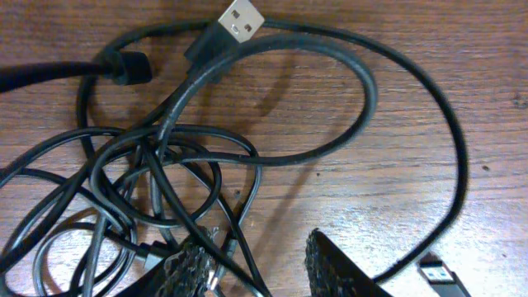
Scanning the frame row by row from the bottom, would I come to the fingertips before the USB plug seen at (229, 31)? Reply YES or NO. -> YES
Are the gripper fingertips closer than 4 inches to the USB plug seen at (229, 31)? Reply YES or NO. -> YES
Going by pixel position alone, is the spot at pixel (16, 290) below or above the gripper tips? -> below
